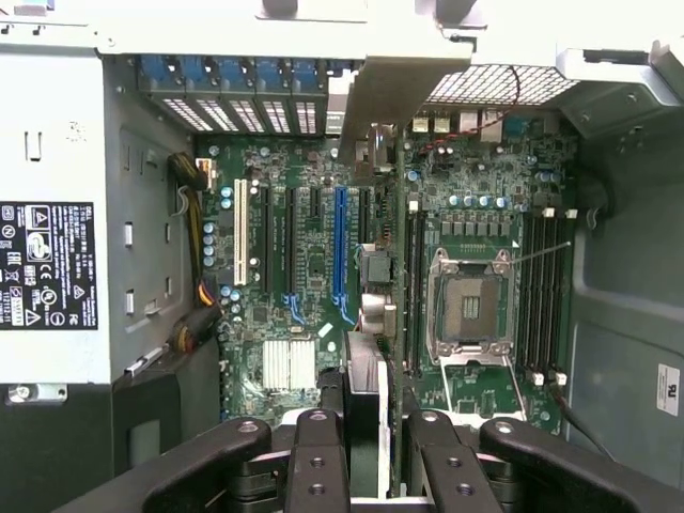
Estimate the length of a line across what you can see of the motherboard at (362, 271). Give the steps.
Real size ≈ 31.6 cm
Endpoints: (204, 268), (569, 275)
Apparent size = sqrt((569 - 204)^2 + (275 - 268)^2) = 365 px
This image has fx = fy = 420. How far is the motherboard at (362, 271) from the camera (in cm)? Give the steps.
Distance from the camera = focal length * real size / apparent size = 420 * 31.6 / 365 = 36.4 cm
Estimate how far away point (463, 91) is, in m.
0.293
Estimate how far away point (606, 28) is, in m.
0.225
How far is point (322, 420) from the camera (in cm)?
10.8
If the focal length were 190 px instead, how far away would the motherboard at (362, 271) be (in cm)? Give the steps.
Distance from the camera = focal length * real size / apparent size = 190 * 31.6 / 365 = 16.4 cm
